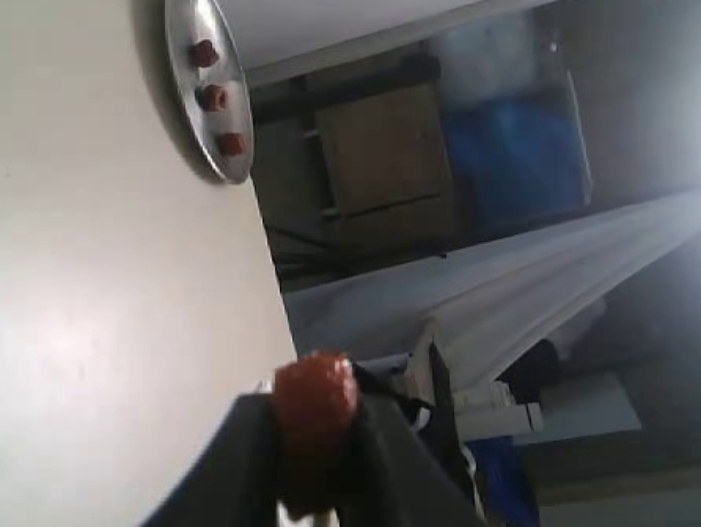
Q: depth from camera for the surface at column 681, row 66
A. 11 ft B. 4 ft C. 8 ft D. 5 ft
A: A
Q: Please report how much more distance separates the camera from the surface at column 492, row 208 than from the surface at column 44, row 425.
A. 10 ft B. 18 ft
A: A
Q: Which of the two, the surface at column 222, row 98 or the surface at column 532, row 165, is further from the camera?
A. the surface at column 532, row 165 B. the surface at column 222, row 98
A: A
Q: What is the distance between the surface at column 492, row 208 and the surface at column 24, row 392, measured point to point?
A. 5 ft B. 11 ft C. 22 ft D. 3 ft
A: B
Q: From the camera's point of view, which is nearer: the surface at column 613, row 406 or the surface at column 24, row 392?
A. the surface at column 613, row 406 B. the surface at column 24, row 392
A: B
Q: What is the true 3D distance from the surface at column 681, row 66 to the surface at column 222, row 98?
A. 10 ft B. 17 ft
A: A
